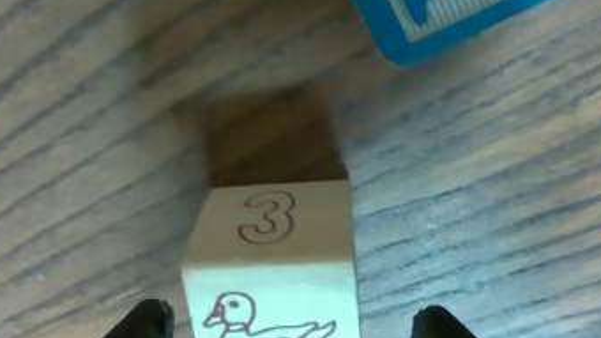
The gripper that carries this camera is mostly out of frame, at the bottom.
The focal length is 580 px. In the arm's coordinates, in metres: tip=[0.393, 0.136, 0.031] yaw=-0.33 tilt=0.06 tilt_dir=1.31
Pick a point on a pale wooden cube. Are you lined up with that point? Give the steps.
Pale wooden cube: pixel (269, 278)
Going straight down, the gripper lands at: (308, 312)
Gap right in the image ≈ -0.007 m
Gap up in the image ≈ 0.007 m
Image right, in the arm's axes = (cos(yaw), sin(yaw)) = (cos(-0.33), sin(-0.33)) = (0.946, -0.324)
Image up, in the arm's axes = (-sin(yaw), cos(yaw)) = (0.324, 0.946)
Move = gap right × image right + gap up × image up = -0.007 × (0.946, -0.324) + 0.007 × (0.324, 0.946) = (-0.004, 0.009) m
Target = tip + move = (0.393, 0.136) + (-0.004, 0.009) = (0.389, 0.145) m
Distance to move = √((-0.004)² + 0.009²) = 0.010 m
Lined up (within 0.02 m)? 0.010 < 0.02, so yes
